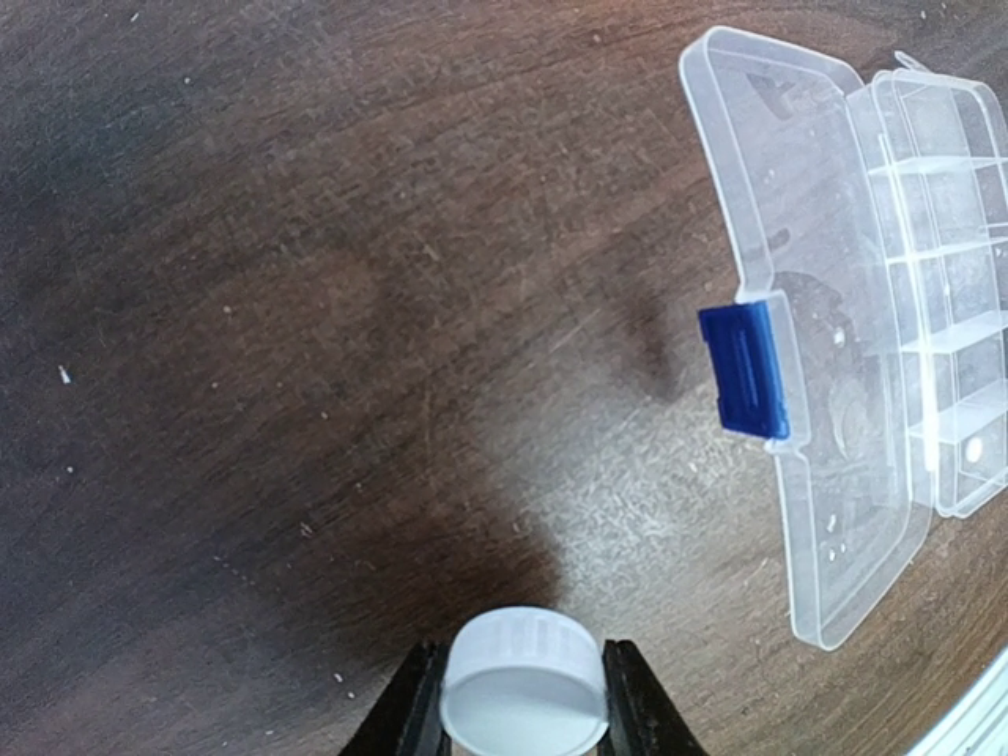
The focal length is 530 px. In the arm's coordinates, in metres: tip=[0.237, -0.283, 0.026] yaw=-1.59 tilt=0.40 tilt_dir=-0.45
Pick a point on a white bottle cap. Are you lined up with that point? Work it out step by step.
White bottle cap: at (523, 693)
Spot straight below the gripper: (524, 668)
Gap right in the picture ≈ -0.003 m
Gap up in the picture ≈ 0.007 m (as if seen from straight overhead; perspective puts the point's pixel below the landing spot)
Picture right, in the arm's axes = (cos(yaw), sin(yaw)) = (cos(-1.59), sin(-1.59)) = (-0.019, -1.000)
Picture up, in the arm's axes = (-sin(yaw), cos(yaw)) = (1.000, -0.019)
Move = gap right * picture right + gap up * picture up = -0.003 * (-0.019, -1.000) + 0.007 * (1.000, -0.019) = (0.007, 0.003) m
New position = tip + move = (0.237, -0.283) + (0.007, 0.003) = (0.244, -0.280) m
Distance to move = sqrt(0.007^2 + 0.003^2) = 0.008 m
Lined up (within 0.02 m)? 0.008 < 0.02, so yes
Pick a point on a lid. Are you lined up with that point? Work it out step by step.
Lid: at (785, 114)
Spot straight below the gripper: (524, 668)
Gap right in the picture ≈ 0.070 m
Gap up in the picture ≈ 0.122 m
Picture right, in the arm's axes = (cos(yaw), sin(yaw)) = (cos(-1.59), sin(-1.59)) = (-0.019, -1.000)
Picture up, in the arm's axes = (-sin(yaw), cos(yaw)) = (1.000, -0.019)
Move = gap right * picture right + gap up * picture up = 0.070 * (-0.019, -1.000) + 0.122 * (1.000, -0.019) = (0.121, -0.072) m
New position = tip + move = (0.237, -0.283) + (0.121, -0.072) = (0.358, -0.355) m
Distance to move = sqrt(0.121^2 + (-0.072)^2) = 0.141 m
Lined up (within 0.02 m)? 0.141 >= 0.02, so no
